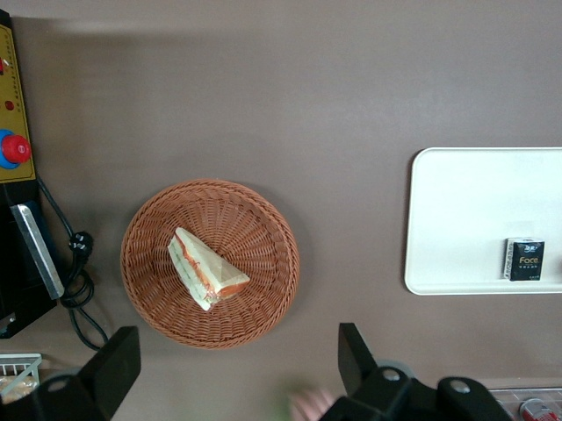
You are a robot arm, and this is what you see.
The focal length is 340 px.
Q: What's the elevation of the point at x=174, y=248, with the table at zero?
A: It's 3.3 cm up.
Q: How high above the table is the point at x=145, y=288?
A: It's 3.6 cm up.
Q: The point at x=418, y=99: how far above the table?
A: Its height is 0.0 cm.
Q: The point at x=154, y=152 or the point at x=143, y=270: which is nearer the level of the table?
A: The point at x=154, y=152 is lower.
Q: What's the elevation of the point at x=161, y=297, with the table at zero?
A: It's 2.4 cm up.
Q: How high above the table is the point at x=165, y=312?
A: Its height is 3.4 cm.
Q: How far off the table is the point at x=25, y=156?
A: Its height is 4.1 cm.
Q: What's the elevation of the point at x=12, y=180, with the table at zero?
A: Its height is 7.0 cm.
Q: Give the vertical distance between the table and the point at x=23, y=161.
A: It's 4.5 cm up.
